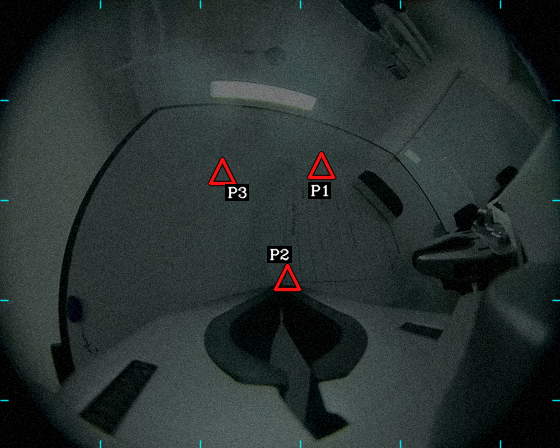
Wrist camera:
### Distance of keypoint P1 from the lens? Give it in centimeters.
24.8 cm

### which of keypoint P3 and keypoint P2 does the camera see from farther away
keypoint P3

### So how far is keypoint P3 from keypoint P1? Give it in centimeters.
18.6 cm

